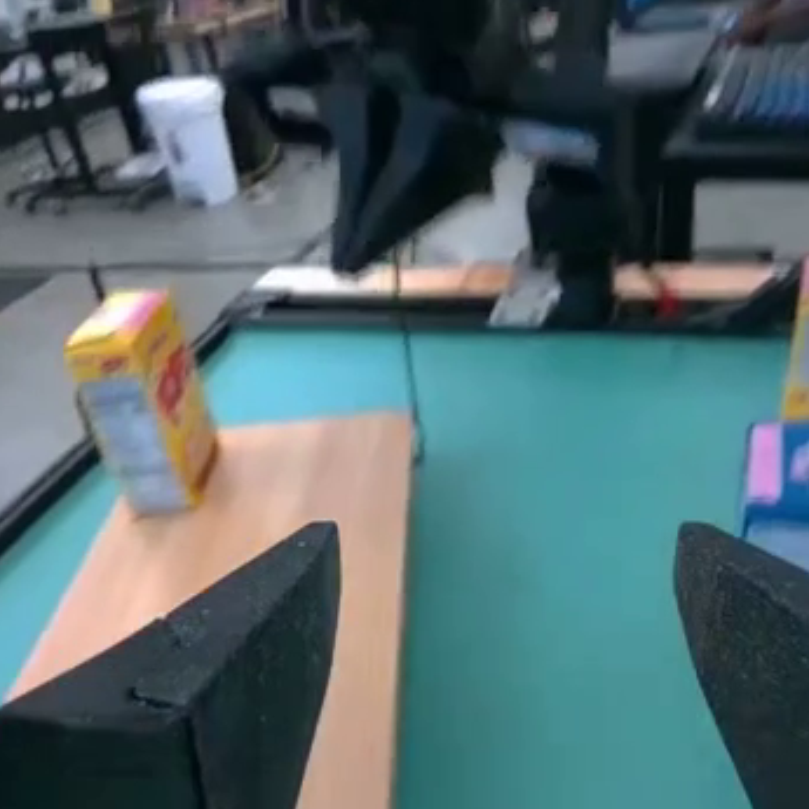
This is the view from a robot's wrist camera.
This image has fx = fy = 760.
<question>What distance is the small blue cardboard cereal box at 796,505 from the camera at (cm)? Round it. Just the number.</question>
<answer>31</answer>
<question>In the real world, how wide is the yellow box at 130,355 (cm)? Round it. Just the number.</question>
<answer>7</answer>
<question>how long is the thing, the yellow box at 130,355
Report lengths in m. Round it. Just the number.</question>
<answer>0.14</answer>
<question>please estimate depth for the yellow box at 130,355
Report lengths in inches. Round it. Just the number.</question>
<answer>16</answer>
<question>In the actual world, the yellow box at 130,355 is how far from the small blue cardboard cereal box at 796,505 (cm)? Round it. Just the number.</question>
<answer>34</answer>
